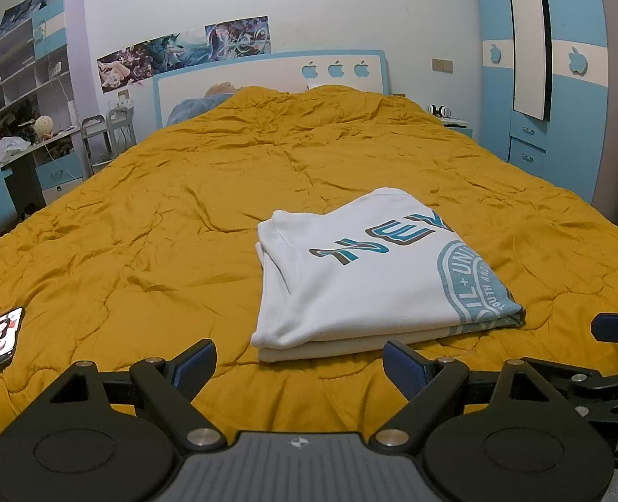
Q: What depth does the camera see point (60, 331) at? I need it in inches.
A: Its depth is about 11.1 in.
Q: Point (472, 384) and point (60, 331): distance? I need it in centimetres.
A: 39.9 cm
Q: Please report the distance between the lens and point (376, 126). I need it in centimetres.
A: That's 126.3 cm.
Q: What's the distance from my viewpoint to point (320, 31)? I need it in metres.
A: That's 1.744 m.
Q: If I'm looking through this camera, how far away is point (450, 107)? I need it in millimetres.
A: It's 2001 mm away.
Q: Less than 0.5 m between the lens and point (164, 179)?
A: nope
